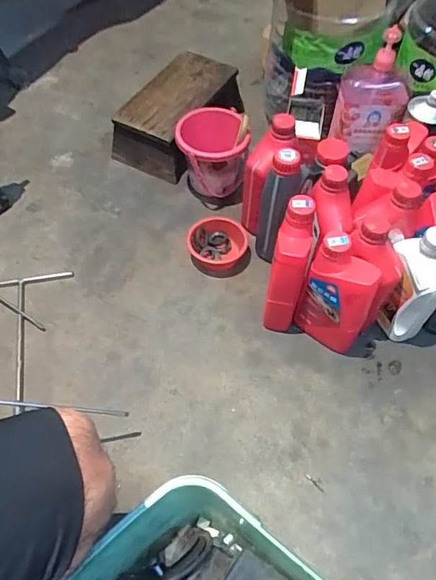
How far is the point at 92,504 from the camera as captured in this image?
349mm

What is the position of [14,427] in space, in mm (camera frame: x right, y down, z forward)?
(-174, 118, 371)

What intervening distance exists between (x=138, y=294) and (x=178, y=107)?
0.46 meters

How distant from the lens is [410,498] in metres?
0.65

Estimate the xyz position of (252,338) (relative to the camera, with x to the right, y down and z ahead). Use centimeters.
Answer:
(6.5, 9.2, 81.7)

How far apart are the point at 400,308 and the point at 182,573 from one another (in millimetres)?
525

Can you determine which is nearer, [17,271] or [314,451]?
[314,451]

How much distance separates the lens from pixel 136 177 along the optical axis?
106.1cm

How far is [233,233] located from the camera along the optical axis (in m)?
0.92

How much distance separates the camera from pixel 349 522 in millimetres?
626

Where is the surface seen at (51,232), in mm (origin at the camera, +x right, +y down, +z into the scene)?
(-355, -119, 966)

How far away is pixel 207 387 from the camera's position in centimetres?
75.8

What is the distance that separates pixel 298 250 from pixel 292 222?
0.05 meters

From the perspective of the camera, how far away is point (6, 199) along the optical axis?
100.1 cm

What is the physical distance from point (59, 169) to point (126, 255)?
0.31 metres

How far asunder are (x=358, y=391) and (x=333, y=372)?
5.4 centimetres

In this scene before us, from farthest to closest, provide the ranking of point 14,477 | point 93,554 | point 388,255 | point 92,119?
point 92,119 → point 388,255 → point 93,554 → point 14,477

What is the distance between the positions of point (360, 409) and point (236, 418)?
21.3 cm

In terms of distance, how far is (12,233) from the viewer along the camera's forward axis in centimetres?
95.1

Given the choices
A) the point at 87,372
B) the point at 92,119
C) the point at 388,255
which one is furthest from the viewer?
the point at 92,119

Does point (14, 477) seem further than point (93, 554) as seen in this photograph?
No

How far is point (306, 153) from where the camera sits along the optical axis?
0.94 metres

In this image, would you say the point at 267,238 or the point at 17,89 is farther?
the point at 17,89
